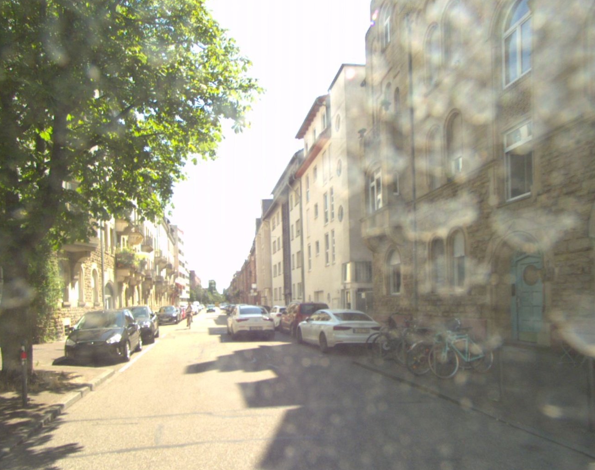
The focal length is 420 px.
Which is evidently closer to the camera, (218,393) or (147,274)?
(218,393)

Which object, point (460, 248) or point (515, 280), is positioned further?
point (460, 248)

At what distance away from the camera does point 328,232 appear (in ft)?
95.4

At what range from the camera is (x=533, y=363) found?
9765mm

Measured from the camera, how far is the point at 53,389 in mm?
7312

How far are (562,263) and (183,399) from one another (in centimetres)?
914

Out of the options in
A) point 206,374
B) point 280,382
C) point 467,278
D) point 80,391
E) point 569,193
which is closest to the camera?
point 80,391

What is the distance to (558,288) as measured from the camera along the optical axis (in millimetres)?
10533

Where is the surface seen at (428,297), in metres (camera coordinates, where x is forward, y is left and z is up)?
(16.13, -4.85, -2.39)

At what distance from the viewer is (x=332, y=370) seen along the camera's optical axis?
32.9 feet

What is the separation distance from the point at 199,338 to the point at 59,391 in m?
11.8

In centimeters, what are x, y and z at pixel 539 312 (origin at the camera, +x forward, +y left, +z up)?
(1163, -633, -213)

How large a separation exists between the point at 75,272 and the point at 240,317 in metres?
9.38

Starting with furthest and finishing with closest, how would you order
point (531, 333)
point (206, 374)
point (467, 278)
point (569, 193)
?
point (467, 278) → point (531, 333) → point (569, 193) → point (206, 374)

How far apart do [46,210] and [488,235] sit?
458 inches

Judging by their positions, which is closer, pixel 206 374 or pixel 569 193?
pixel 206 374

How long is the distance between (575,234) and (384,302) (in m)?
10.4

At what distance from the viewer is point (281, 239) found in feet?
151

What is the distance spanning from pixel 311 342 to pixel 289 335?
571cm

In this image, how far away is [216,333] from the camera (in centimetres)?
2086

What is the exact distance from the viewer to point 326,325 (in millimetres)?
13191

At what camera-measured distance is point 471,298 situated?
13.7 m

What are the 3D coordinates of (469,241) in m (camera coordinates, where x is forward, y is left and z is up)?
(14.00, -5.33, -0.32)
